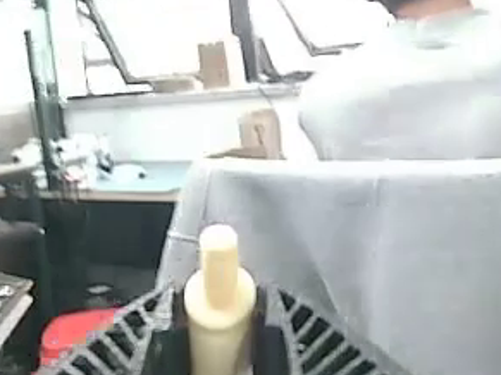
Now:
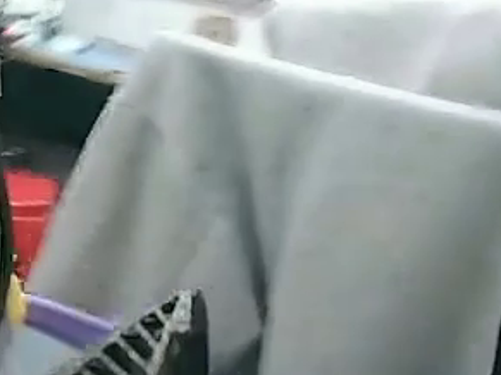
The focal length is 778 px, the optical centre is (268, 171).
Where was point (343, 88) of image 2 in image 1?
[385, 173]
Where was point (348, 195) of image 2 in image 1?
[419, 275]
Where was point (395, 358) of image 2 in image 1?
out of view
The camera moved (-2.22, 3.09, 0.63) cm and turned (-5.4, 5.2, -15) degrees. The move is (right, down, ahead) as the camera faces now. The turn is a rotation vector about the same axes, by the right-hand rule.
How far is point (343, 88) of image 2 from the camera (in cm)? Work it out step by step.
Same point in image 1: (385, 173)
Lens distortion: small
Without the rotation = (385, 173) rotated by (5.4, -5.2, 15) degrees = (320, 122)
Shift in y = 122 - 88 = 34 px
Pixels from centre = 122 - 171 = -49 px
Depth = (focal length × move down - pixels from centre × move ahead) / shift = (778 × 3.09 - (-49) × 0.63) / 34 = (2404.02 - (-30.87)) / 34 = 2434.89 / 34 = 71.6 cm
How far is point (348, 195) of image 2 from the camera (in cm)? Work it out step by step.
Same point in image 1: (419, 275)
Lens distortion: small
Without the rotation = (419, 275) rotated by (5.4, -5.2, 15) degrees = (325, 227)
Shift in y = 227 - 195 = 32 px
Pixels from centre = 227 - 171 = 56 px
Depth = (focal length × move down - pixels from centre × move ahead) / shift = (778 × 3.09 - 56 × 0.63) / 32 = (2404.02 - 35.28) / 32 = 2368.74 / 32 = 74.0 cm
